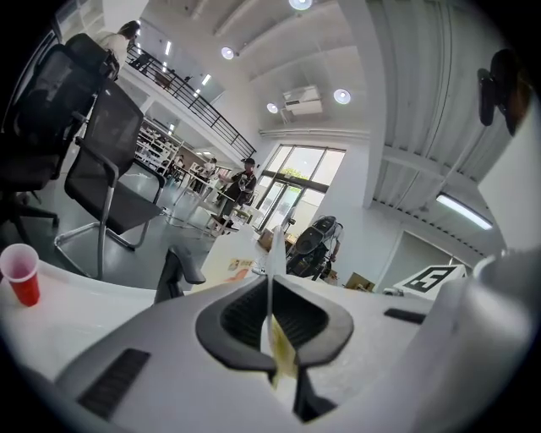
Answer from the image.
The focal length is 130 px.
So which is further, the spot at pixel (285, 133) or the plate near (270, 263)?
Answer: The spot at pixel (285, 133)
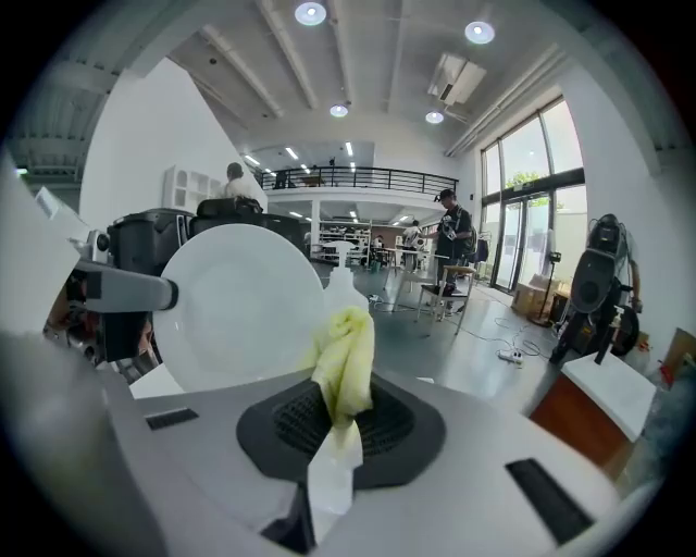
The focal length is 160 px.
So which is further, the cloth near (346, 366) or the spot at pixel (287, 138)?
Answer: The spot at pixel (287, 138)
